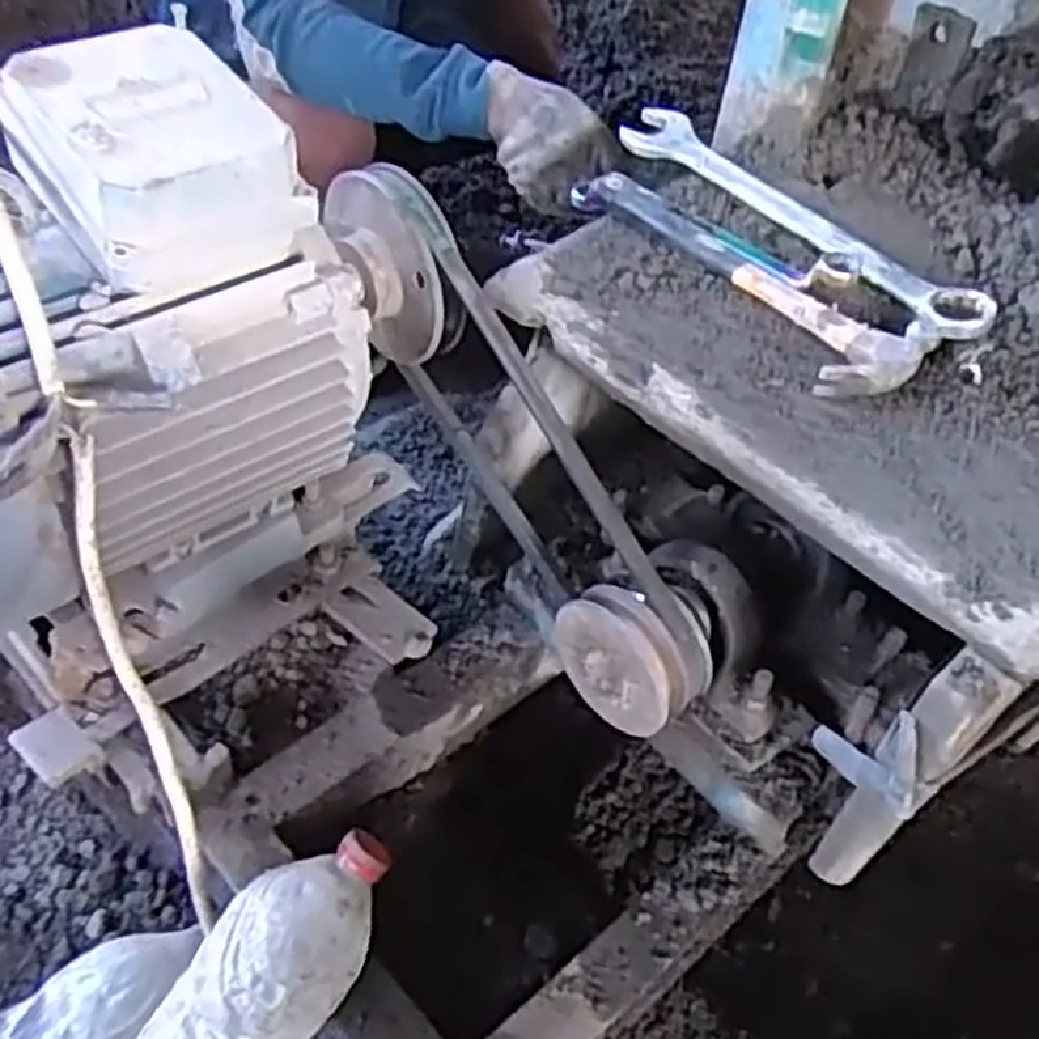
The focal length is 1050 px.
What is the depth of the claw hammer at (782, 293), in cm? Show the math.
Edge pixels: (606, 175), (905, 383)
Physical size parallel to the image plane: about 25.7 cm
Size in pixels = sqrt((905 - 606)^2 + (383 - 175)^2) = 364 px
Depth = focal length * physical size / size in pixels = 1050 * 25.7 / 364 = 74.1 cm
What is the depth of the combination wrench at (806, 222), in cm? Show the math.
Edge pixels: (643, 122), (991, 328)
Physical size parallel to the image plane: about 29.4 cm
Size in pixels = sqrt((991 - 643)^2 + (328 - 122)^2) = 404 px
Depth = focal length * physical size / size in pixels = 1050 * 29.4 / 404 = 76.4 cm
